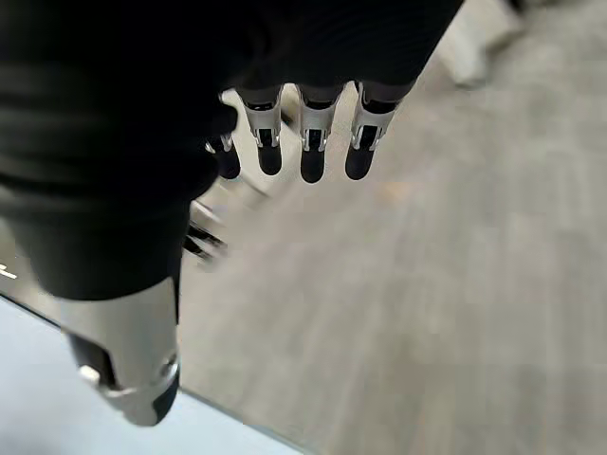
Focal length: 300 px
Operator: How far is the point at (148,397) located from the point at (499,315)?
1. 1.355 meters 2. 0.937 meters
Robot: 2. 0.937 meters
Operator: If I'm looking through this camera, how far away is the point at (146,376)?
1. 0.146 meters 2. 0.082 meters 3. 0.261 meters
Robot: 2. 0.082 meters
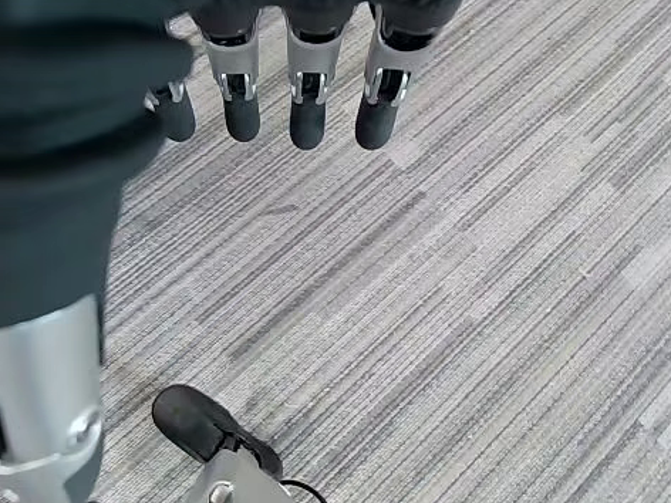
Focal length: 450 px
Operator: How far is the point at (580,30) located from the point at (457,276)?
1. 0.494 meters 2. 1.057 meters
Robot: 1. 0.494 meters
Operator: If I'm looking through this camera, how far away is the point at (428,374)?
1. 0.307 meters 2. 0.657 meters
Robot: 2. 0.657 meters
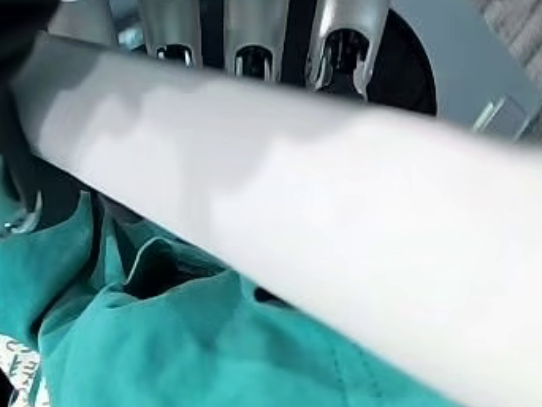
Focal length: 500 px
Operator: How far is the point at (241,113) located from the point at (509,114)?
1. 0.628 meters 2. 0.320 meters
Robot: 1. 0.628 meters
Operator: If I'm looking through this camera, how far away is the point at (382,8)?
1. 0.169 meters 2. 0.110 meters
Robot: 2. 0.110 meters
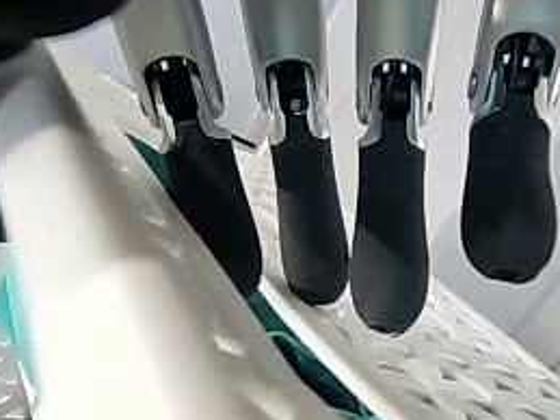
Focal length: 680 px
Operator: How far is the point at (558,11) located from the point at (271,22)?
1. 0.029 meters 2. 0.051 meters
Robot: 2. 0.051 meters
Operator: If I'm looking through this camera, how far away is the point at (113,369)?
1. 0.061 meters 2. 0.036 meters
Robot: 1. 0.061 meters
